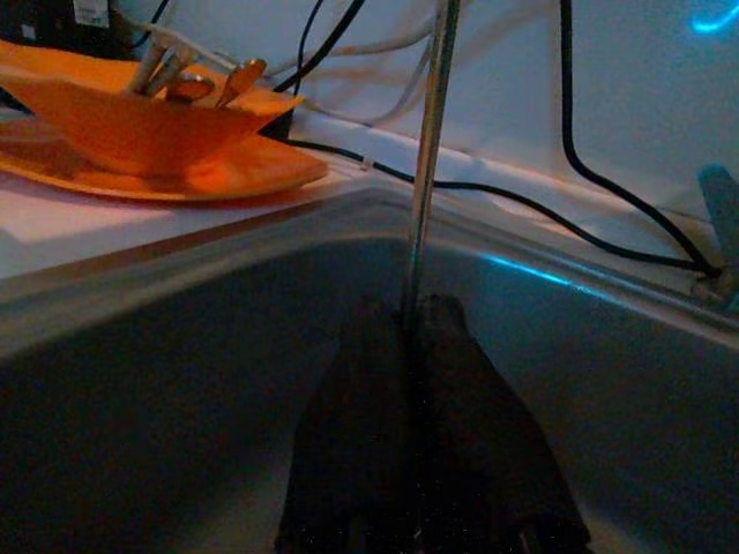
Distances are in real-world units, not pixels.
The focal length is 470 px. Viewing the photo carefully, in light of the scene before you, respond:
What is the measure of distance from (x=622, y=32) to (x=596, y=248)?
15.2cm

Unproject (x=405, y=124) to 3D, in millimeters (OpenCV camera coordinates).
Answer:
(36, -142, 435)

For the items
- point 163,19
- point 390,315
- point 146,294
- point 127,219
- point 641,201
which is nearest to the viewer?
point 390,315

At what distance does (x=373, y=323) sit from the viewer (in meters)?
0.082

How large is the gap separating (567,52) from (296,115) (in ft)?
0.912

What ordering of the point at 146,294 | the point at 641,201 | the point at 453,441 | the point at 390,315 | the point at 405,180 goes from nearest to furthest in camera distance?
the point at 453,441
the point at 390,315
the point at 146,294
the point at 641,201
the point at 405,180

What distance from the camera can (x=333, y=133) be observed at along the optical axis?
0.463 metres

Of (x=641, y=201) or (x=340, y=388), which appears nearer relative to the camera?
(x=340, y=388)

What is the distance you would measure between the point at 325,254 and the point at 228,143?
0.098 metres

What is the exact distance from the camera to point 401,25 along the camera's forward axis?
1.303ft

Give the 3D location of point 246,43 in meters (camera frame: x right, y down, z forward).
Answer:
(-0.130, -0.249, 0.495)

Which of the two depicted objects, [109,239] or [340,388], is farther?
[109,239]

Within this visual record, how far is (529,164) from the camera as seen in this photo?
386mm

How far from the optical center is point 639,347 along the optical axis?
0.285m

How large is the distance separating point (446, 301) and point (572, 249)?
0.284 meters

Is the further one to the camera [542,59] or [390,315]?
[542,59]

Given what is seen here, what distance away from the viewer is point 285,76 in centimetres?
45.8

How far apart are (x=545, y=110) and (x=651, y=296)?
16.6 centimetres

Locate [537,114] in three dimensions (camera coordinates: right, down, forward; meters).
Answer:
(0.136, -0.128, 0.368)

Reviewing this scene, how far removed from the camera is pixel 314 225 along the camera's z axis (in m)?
0.299

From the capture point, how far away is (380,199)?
0.365 metres

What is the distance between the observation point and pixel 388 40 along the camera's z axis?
1.329 ft

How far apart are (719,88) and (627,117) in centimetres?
5.4
